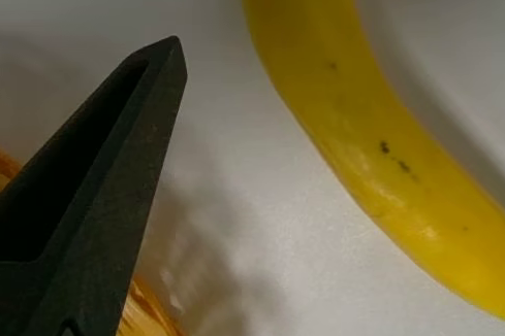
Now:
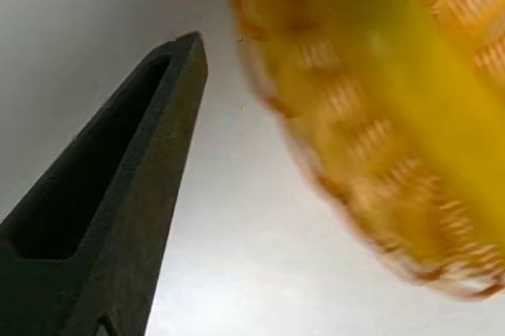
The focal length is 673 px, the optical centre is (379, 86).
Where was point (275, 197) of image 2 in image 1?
out of view
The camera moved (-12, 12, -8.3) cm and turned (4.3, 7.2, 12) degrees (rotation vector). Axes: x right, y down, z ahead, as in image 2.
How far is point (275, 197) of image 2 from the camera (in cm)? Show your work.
Same point in image 1: out of view, so can't triangulate
Estimated depth ≈ 28.5 cm
